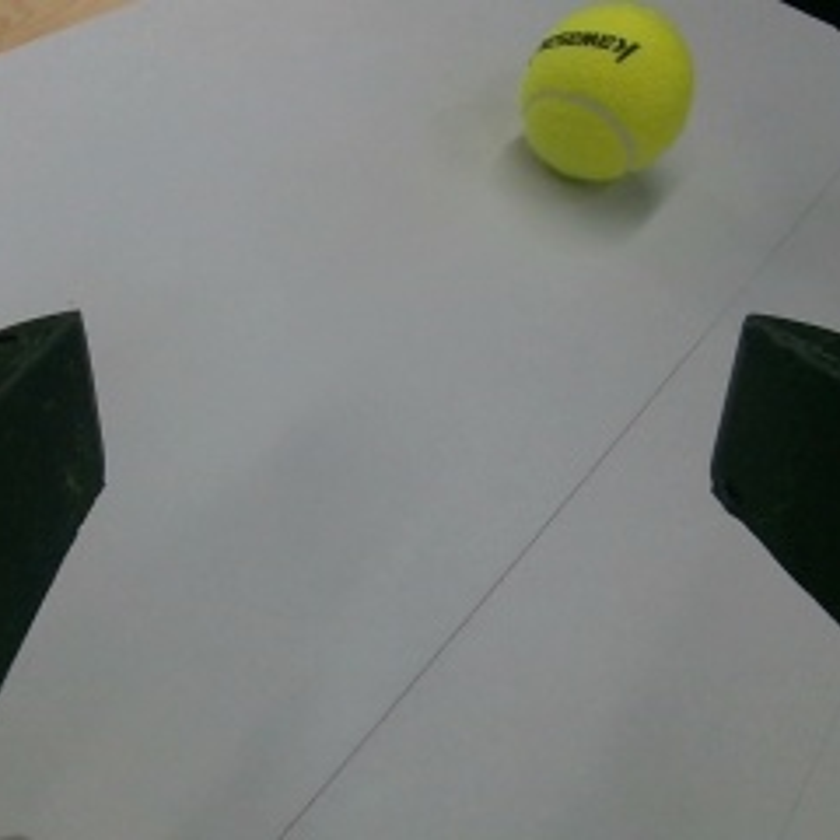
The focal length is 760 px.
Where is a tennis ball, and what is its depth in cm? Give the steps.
Location: (610, 75)
Opposite edges: (523, 92), (691, 92)
Size in the image = 691 - 523 = 168 px
True size ≈ 6.2 cm
Depth = focal length × true size / size in the image = 760 × 6.2 / 168 = 28.0 cm
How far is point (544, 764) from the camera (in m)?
0.189
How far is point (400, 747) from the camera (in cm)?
18.6
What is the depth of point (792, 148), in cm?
36.2
